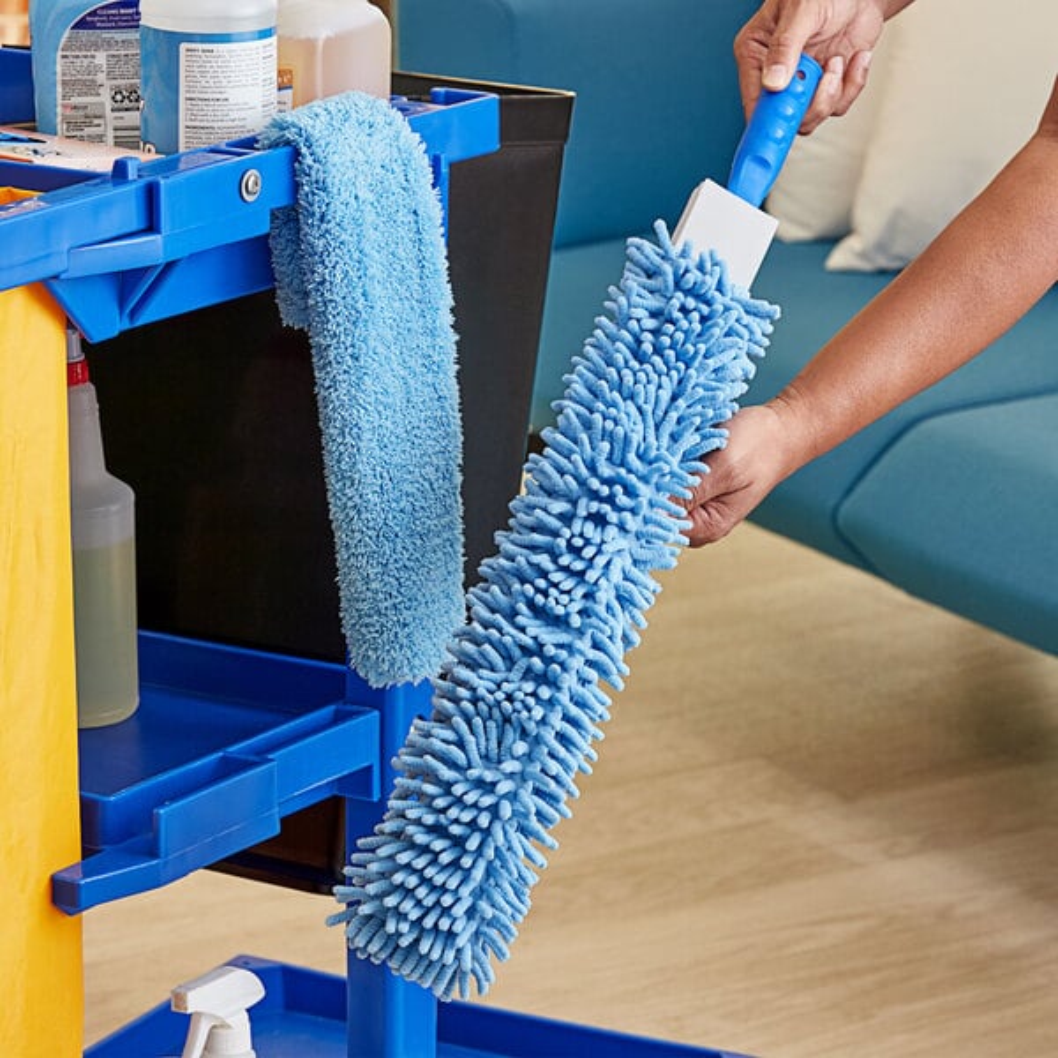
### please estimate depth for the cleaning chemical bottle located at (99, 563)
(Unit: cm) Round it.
Looks like 233 cm.

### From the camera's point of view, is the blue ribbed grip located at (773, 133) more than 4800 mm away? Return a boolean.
false

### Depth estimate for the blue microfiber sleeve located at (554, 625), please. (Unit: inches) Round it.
Around 84 in.

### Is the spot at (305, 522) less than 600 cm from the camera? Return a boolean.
true

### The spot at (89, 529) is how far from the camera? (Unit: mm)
Maybe 2328 mm.

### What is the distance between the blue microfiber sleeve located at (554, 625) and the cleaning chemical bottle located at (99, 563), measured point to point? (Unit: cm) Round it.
I get 39 cm.

